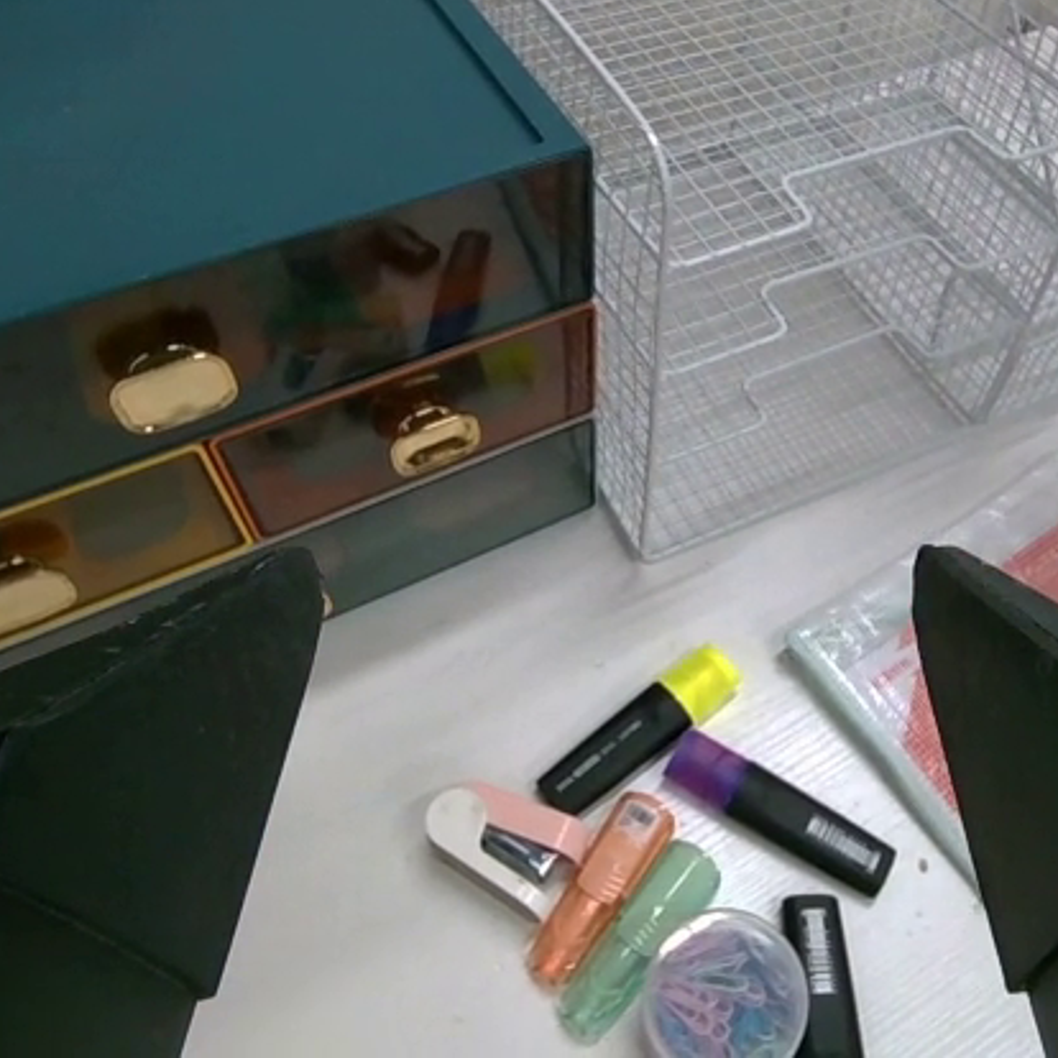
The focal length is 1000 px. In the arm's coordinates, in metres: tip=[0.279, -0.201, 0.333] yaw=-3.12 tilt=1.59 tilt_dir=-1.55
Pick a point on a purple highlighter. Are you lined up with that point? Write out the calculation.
Purple highlighter: at (775, 808)
Where the gripper would land if lowered straight down: (615, 1018)
Offset right in the picture ≈ 0.068 m
Offset up in the picture ≈ 0.080 m
Picture right, in the arm's axes = (cos(yaw), sin(yaw)) = (cos(-3.12), sin(-3.12)) = (-1.000, -0.022)
Picture up, in the arm's axes = (-sin(yaw), cos(yaw)) = (0.022, -1.000)
Move = offset right * picture right + offset up * picture up = 0.068 * (-1.000, -0.022) + 0.080 * (0.022, -1.000) = (-0.066, -0.081) m
New position = tip + move = (0.279, -0.201) + (-0.066, -0.081) = (0.213, -0.282) m
Length of the move = sqrt((-0.066)^2 + (-0.081)^2) = 0.104 m
Lined up (within 0.02 m)? 0.104 >= 0.02, so no
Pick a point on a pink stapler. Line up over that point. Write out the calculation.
Pink stapler: at (494, 842)
Where the gripper would land if lowered straight down: (615, 1018)
Offset right in the picture ≈ -0.052 m
Offset up in the picture ≈ 0.061 m
Picture right, in the arm's axes = (cos(yaw), sin(yaw)) = (cos(-3.12), sin(-3.12)) = (-1.000, -0.022)
Picture up, in the arm's axes = (-sin(yaw), cos(yaw)) = (0.022, -1.000)
Move = offset right * picture right + offset up * picture up = -0.052 * (-1.000, -0.022) + 0.061 * (0.022, -1.000) = (0.053, -0.060) m
New position = tip + move = (0.279, -0.201) + (0.053, -0.060) = (0.332, -0.261) m
Length of the move = sqrt(0.053^2 + (-0.060)^2) = 0.080 m
Lined up to begin with (within 0.02 m)? 0.080 >= 0.02, so no
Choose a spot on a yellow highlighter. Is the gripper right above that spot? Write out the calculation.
Yellow highlighter: at (637, 727)
Where the gripper would land if lowered straight down: (615, 1018)
Offset right in the picture ≈ 0.009 m
Offset up in the picture ≈ 0.116 m
Picture right, in the arm's axes = (cos(yaw), sin(yaw)) = (cos(-3.12), sin(-3.12)) = (-1.000, -0.022)
Picture up, in the arm's axes = (-sin(yaw), cos(yaw)) = (0.022, -1.000)
Move = offset right * picture right + offset up * picture up = 0.009 * (-1.000, -0.022) + 0.116 * (0.022, -1.000) = (-0.006, -0.116) m
New position = tip + move = (0.279, -0.201) + (-0.006, -0.116) = (0.273, -0.317) m
Length of the move = sqrt((-0.006)^2 + (-0.116)^2) = 0.116 m
Lined up (within 0.02 m)? 0.116 >= 0.02, so no
